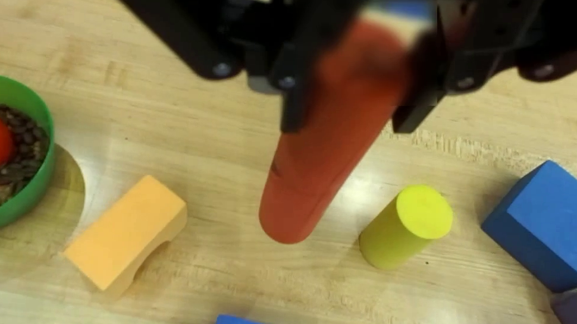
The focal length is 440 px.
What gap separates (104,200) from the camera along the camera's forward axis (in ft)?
1.169

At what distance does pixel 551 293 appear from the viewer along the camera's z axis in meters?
0.392

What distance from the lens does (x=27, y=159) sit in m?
0.333

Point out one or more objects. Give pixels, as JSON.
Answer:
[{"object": "yellow cylinder", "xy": [404, 228]}, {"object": "orange arch block", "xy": [129, 231]}]

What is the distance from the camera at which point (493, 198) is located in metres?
0.435

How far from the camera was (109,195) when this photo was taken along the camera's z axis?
35.9 centimetres
